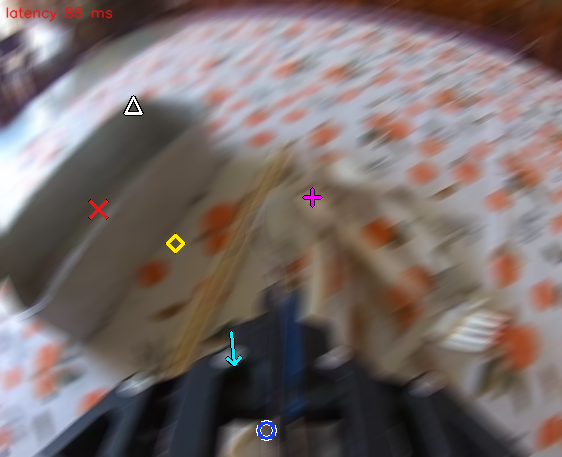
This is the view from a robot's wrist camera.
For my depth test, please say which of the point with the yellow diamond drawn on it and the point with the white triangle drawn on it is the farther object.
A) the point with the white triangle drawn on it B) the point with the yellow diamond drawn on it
A) the point with the white triangle drawn on it
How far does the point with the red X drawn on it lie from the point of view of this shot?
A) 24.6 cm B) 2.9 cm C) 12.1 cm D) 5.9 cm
A) 24.6 cm
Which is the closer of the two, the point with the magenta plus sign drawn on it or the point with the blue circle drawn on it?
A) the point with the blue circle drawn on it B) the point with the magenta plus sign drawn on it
A) the point with the blue circle drawn on it
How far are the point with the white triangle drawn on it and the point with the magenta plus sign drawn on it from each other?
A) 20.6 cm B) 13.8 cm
A) 20.6 cm
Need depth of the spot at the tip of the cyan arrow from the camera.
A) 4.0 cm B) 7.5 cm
B) 7.5 cm
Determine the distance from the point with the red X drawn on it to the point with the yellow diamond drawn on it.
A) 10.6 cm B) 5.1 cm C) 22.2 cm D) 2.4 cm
A) 10.6 cm
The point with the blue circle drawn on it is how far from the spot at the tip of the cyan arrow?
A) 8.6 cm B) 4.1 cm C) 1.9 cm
A) 8.6 cm
